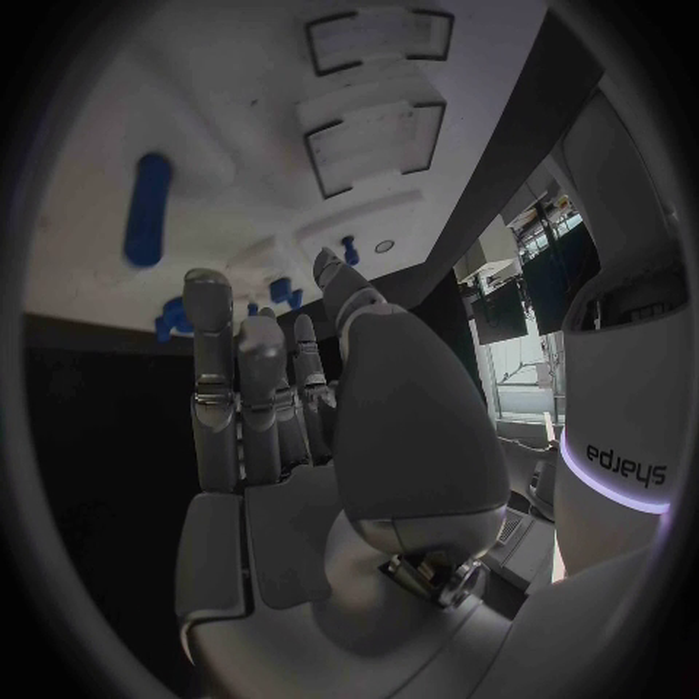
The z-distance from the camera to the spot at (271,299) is 20.1 cm.
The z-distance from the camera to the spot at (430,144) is 7.7 cm.
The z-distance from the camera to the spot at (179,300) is 15.4 cm.
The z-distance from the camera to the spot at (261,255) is 15.3 cm.
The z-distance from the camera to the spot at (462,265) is 144.9 cm.
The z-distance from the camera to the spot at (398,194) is 13.5 cm.
